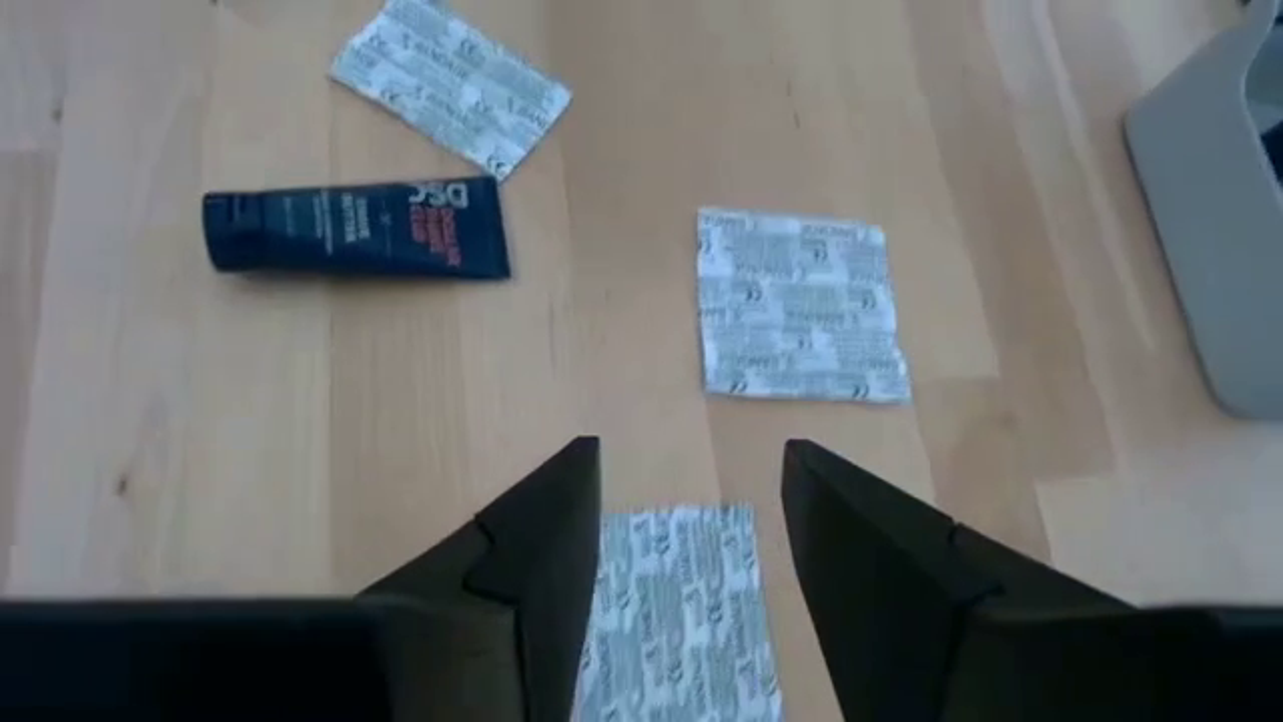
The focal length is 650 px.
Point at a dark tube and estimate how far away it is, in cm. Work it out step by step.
Pixel: (393, 229)
Endpoints: (356, 187), (356, 273)
Size in pixels = 273 - 187 = 86 px
Actual size ≈ 3.2 cm
Distance = focal length * actual size / size in pixels = 650 * 3.2 / 86 = 24.2 cm
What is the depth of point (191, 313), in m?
0.234
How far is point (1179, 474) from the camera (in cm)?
29.5
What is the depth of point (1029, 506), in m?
0.276
